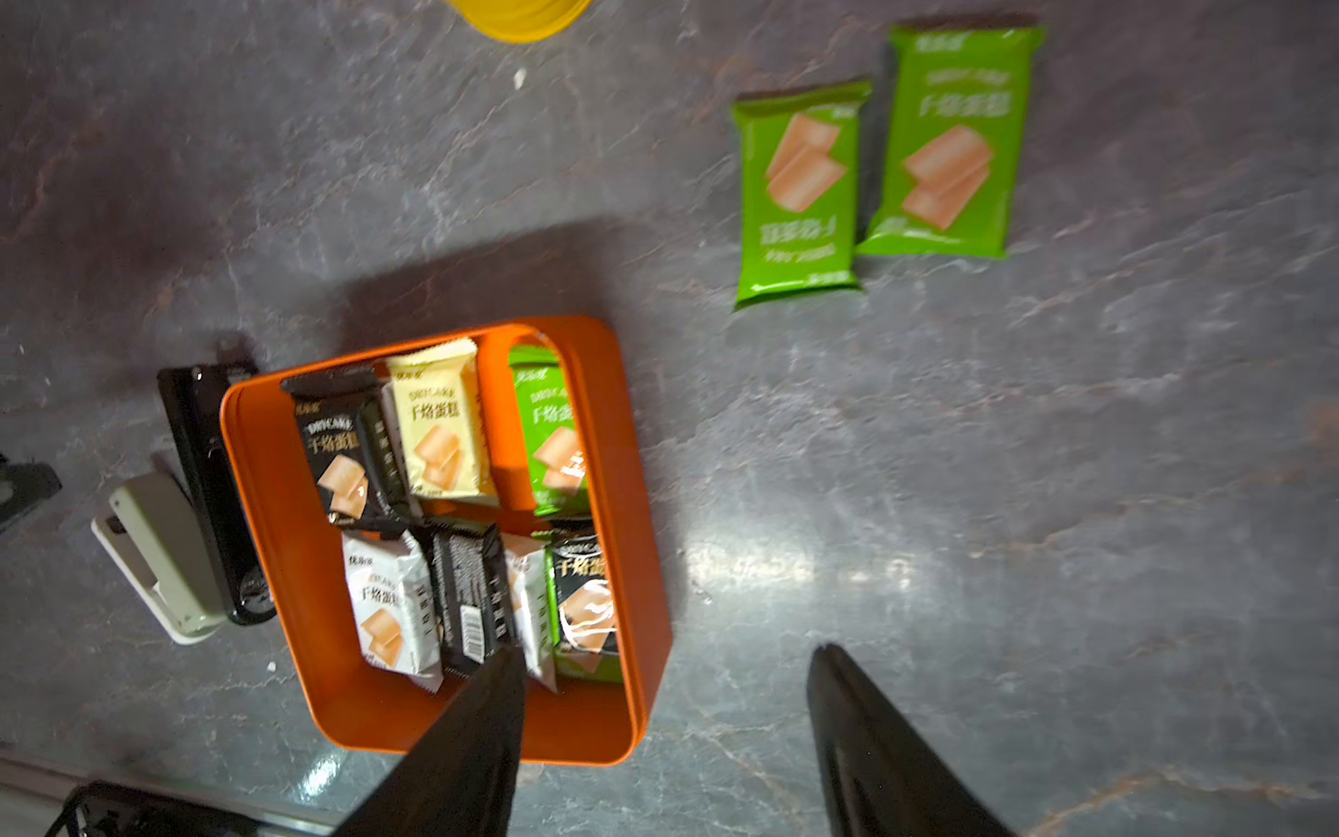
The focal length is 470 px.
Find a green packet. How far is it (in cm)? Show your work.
Location: (797, 132)
Edge pixels: (742, 195), (855, 193)
Size in pixels = sqrt((855 - 742)**2 + (195 - 193)**2) = 113 px
True size ~ 4.3 cm
Depth = focal length * true size / size in pixels = 470 * 4.3 / 113 = 17.9 cm
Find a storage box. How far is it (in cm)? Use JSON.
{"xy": [369, 710], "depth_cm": 25.9}
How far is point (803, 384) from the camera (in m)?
0.21
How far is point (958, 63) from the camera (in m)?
0.17
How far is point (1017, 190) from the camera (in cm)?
18.1
